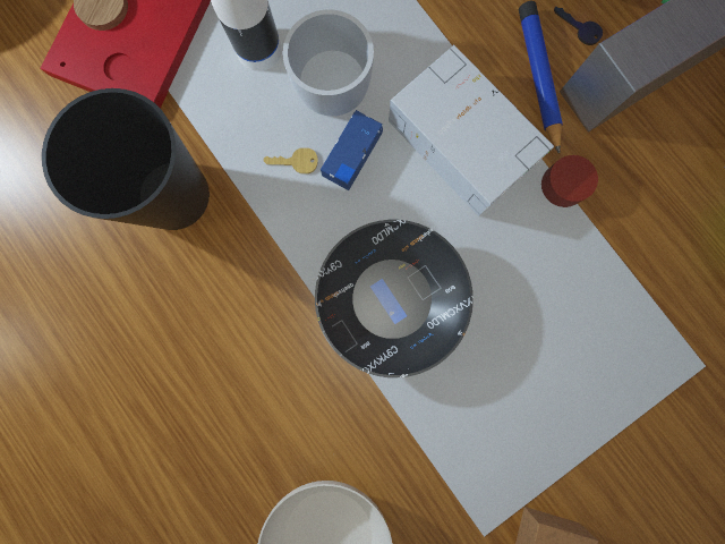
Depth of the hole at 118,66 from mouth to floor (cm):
0.3
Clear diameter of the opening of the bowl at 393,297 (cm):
12.3
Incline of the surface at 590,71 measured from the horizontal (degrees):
90
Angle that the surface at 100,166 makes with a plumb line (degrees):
7
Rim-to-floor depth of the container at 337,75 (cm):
4.6
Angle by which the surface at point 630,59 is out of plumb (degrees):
90
